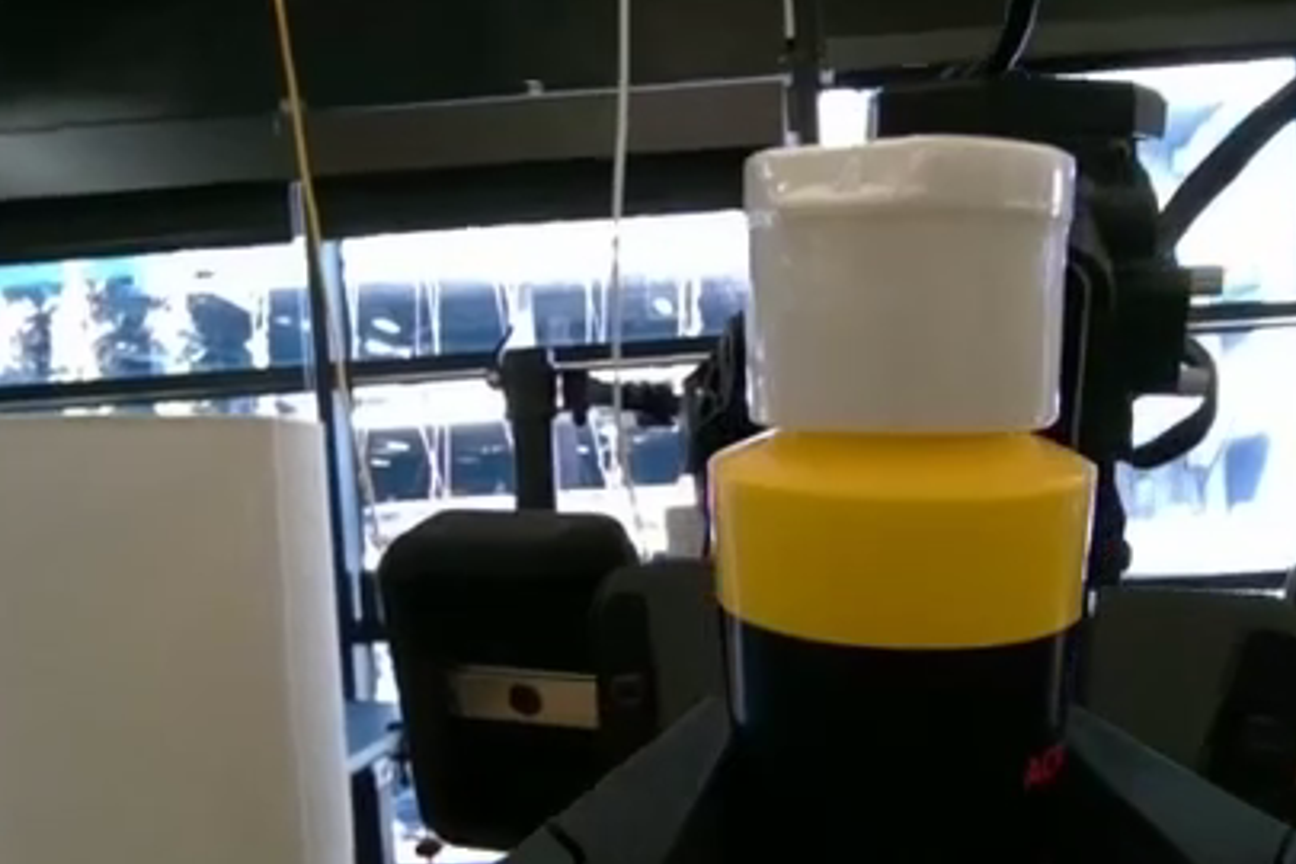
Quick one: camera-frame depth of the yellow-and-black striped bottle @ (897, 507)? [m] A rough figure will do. The camera is 0.08 m from the yellow-and-black striped bottle @ (897, 507).
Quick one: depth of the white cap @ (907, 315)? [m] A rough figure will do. The camera is 0.08 m from the white cap @ (907, 315).
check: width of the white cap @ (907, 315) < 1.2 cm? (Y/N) N
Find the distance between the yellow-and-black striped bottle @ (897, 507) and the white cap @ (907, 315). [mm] roughly 14 mm
